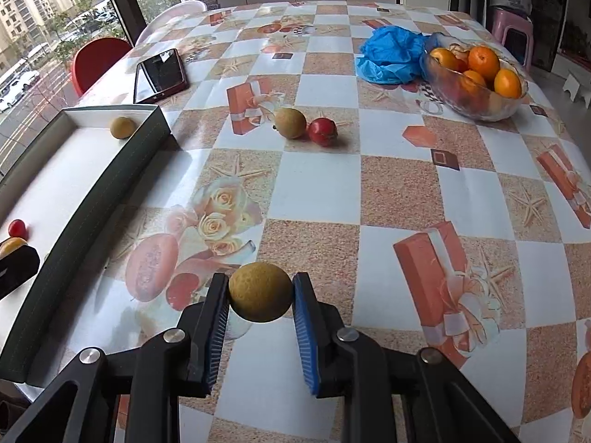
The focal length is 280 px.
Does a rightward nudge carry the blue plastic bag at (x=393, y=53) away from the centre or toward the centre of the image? away from the centre
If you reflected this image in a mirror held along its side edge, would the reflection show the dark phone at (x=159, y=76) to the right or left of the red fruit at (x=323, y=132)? right
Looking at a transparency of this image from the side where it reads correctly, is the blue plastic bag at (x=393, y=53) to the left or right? right
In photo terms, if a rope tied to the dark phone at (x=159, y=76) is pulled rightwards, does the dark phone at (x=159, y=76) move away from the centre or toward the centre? toward the centre
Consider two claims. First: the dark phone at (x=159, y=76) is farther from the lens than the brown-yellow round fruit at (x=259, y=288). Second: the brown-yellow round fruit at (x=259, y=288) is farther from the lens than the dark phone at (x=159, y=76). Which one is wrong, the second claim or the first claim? the second claim
